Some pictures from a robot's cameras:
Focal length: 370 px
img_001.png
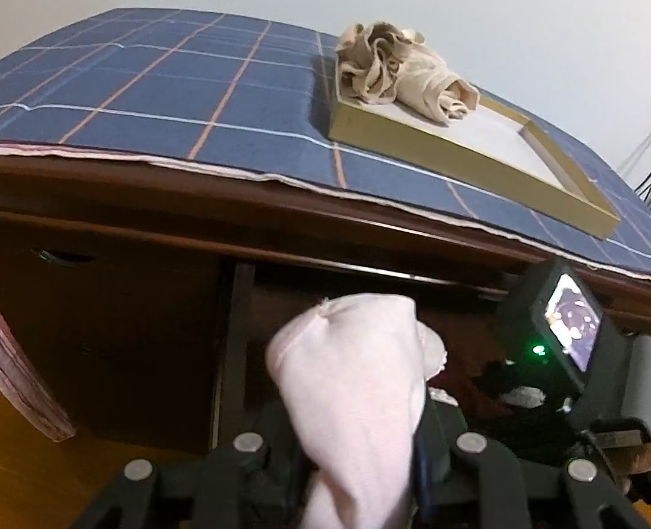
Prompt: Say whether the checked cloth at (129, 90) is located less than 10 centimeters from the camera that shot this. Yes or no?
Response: no

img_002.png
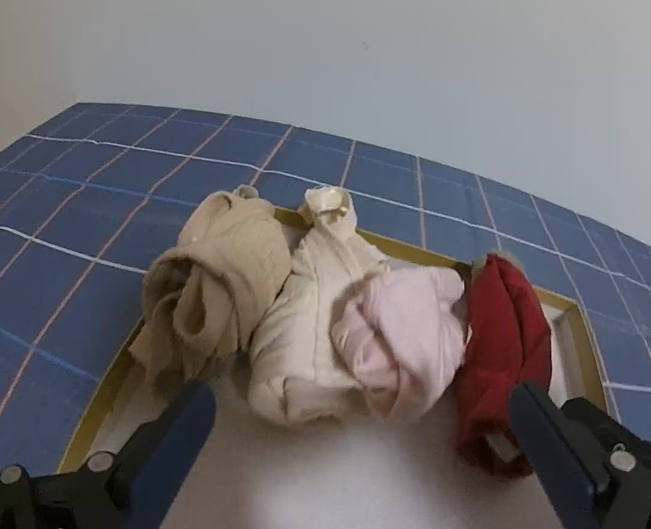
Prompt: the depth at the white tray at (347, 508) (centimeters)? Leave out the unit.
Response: 16.0

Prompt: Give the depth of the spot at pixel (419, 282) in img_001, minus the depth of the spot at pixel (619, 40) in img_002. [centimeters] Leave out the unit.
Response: -4.8

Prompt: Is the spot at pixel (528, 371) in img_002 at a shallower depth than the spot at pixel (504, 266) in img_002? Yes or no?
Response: yes

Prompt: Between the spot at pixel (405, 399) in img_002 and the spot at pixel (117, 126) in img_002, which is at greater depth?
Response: spot at pixel (117, 126) in img_002

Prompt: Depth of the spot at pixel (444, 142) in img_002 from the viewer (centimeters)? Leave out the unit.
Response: 46.9

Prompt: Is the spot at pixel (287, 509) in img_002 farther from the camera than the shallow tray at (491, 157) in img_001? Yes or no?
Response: no

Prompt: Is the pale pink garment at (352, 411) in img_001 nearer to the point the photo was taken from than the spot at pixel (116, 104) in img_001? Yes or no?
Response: yes

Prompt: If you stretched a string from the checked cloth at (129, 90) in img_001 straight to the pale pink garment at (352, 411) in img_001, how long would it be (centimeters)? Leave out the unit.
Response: 28.4

